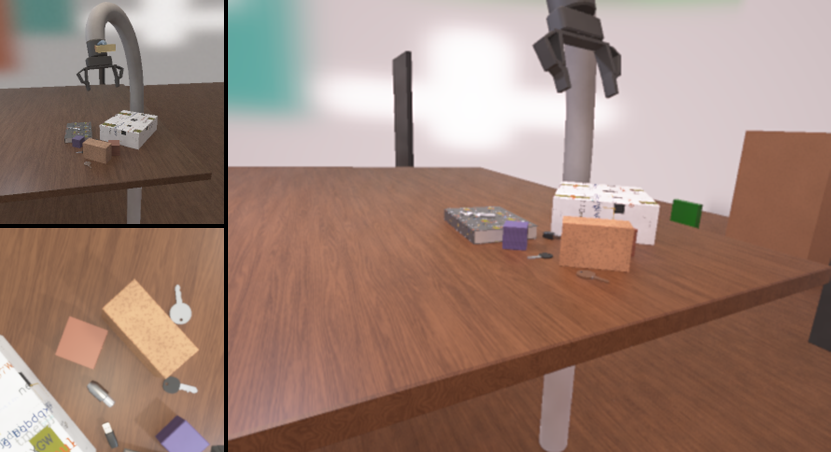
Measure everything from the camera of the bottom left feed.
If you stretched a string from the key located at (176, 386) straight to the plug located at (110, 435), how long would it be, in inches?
about 4.0 in
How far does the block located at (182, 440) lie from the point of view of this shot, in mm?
about 344 mm
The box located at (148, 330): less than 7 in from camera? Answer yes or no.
no
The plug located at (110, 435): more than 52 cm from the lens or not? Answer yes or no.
no
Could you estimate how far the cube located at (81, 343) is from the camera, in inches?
about 13.4 in
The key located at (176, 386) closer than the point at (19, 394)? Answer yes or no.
no
